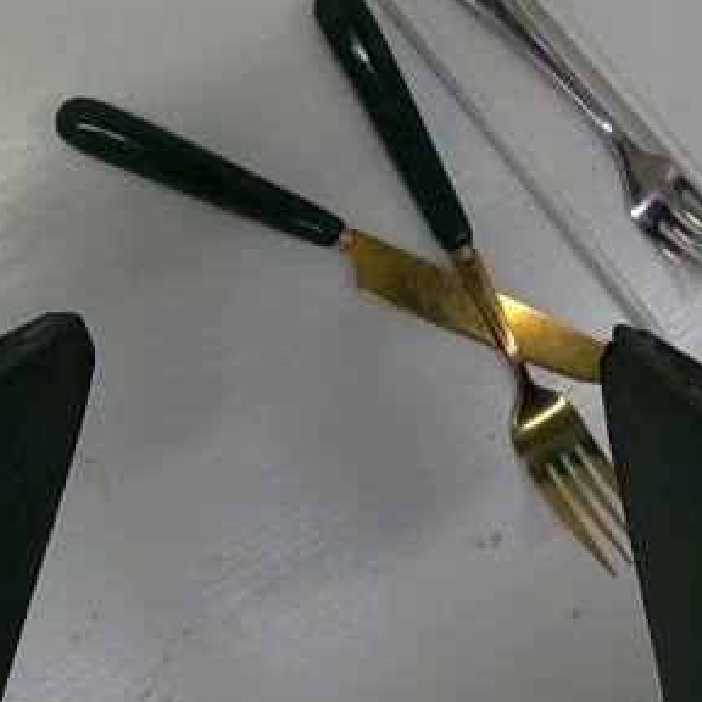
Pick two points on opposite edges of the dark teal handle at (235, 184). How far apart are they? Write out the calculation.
Physical size ≈ 8.2 cm
Edge pixels: (57, 113), (342, 227)
Size in the image = √((342 - 57)² + (227 - 113)²) = 307 px
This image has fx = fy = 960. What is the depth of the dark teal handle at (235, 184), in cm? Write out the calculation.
Depth = focal length × physical size / size in the image = 960 × 8.2 / 307 = 25.6 cm
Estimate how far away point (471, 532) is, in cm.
29.0
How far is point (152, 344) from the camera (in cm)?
25.9
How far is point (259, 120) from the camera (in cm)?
26.9
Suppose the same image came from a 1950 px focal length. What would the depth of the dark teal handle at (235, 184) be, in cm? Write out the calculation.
Depth = focal length × physical size / size in the image = 1950 × 8.2 / 307 = 52.1 cm
